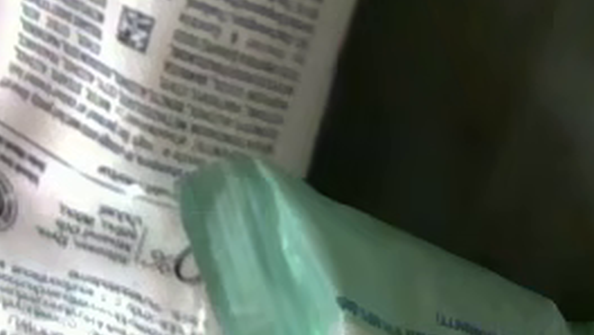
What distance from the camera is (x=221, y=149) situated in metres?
0.09

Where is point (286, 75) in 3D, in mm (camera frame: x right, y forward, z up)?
(-1, 91, 11)

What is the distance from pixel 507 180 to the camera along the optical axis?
4.90 inches

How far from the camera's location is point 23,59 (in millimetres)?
93

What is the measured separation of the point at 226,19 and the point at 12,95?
0.092 ft

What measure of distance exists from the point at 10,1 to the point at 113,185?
2.4 centimetres

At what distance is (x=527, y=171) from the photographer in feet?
0.41

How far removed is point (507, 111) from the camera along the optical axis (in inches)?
4.87

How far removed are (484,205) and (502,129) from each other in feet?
0.04

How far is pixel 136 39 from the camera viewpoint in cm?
8.8

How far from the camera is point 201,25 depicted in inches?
3.41

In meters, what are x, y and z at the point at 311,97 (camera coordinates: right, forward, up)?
(0.002, 0.094, 0.009)

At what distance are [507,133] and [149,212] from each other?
6.4 centimetres

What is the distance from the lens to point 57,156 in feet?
0.30

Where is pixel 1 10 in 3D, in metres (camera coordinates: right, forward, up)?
(-0.034, 0.094, 0.018)

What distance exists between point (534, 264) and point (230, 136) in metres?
0.06

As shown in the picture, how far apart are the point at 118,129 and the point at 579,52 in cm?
7.7

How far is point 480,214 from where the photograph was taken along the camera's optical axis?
0.411ft
